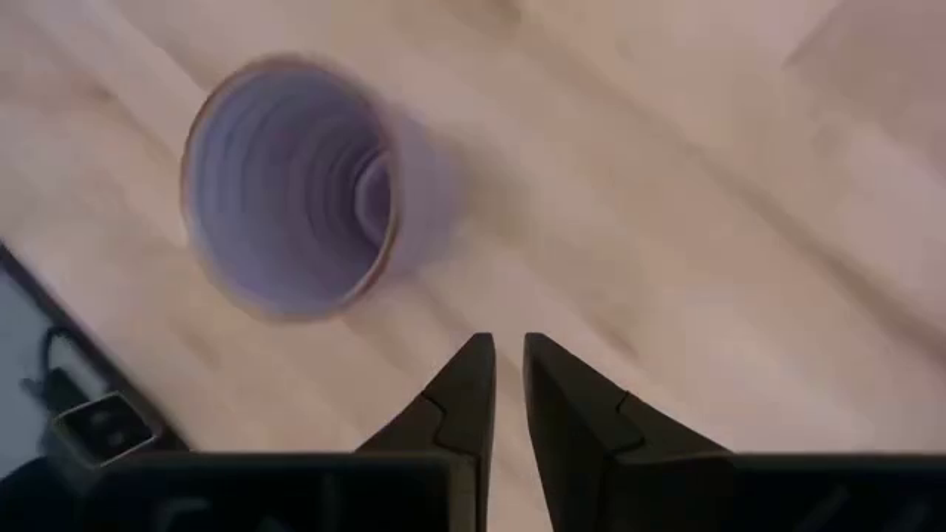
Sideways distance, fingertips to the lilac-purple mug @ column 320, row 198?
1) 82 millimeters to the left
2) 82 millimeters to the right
1
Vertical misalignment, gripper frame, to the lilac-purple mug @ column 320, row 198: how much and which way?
7 millimeters up
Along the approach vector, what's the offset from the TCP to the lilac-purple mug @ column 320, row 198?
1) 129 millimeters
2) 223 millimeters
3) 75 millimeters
1
